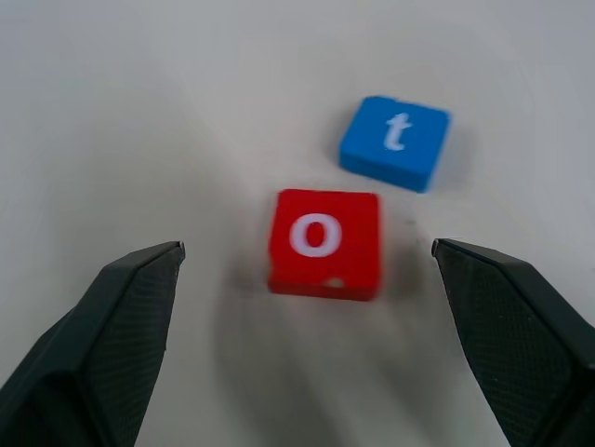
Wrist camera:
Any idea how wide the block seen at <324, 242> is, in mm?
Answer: 32mm
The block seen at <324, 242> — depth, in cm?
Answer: 10.6cm
